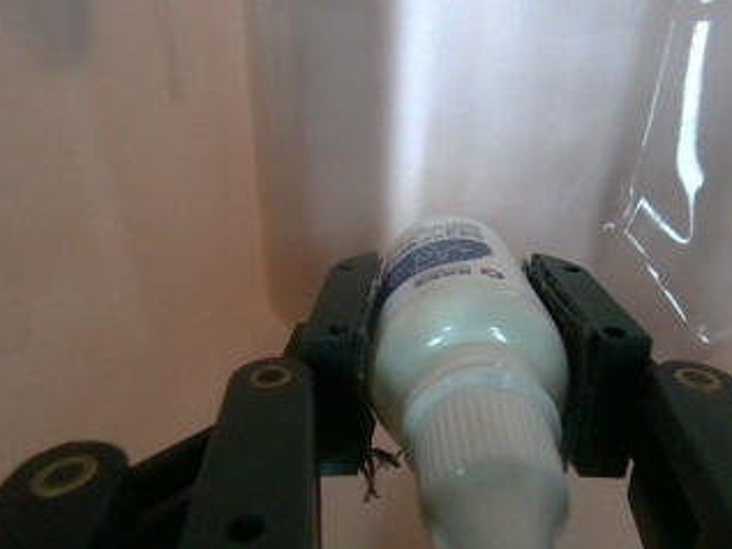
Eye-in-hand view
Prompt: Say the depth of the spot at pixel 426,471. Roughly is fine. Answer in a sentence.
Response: I'd estimate 6 cm.

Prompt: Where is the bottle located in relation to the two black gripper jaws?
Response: The bottle is held between the two black gripper jaws.

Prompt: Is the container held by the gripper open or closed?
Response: The container is closed.

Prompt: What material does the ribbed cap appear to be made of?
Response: White plastic

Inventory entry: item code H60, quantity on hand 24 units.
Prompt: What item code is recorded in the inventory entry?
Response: H60

